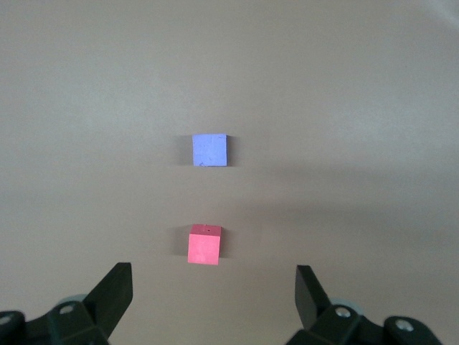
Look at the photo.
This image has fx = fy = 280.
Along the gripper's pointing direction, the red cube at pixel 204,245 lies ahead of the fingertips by 36.6 centimetres.
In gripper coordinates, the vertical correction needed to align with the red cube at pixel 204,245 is 10.5 centimetres down.
